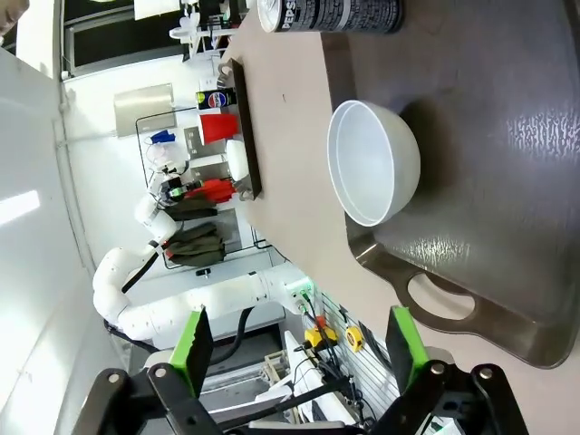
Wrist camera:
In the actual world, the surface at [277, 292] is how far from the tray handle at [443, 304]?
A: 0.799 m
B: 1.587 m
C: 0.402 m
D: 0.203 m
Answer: A: 0.799 m
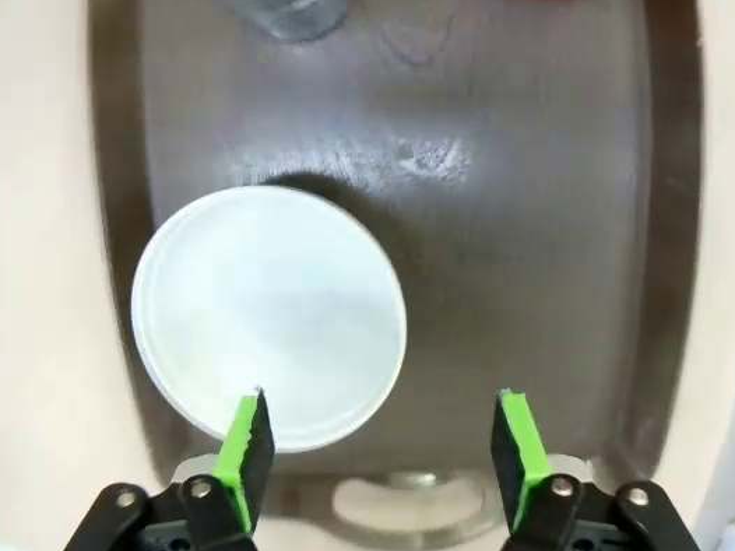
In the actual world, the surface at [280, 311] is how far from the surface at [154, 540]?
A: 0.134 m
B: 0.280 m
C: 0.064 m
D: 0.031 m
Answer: A: 0.134 m
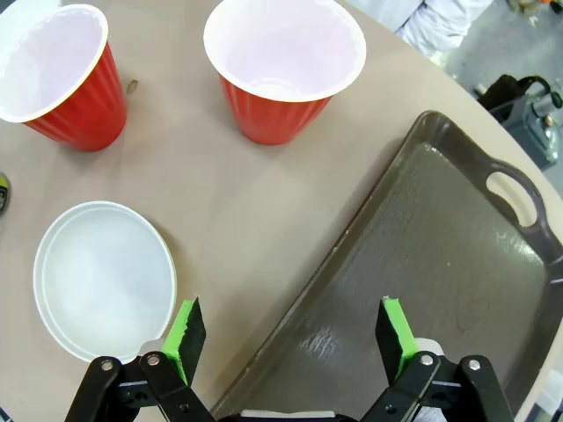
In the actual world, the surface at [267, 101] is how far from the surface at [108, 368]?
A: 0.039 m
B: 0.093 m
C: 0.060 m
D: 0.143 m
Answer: D: 0.143 m
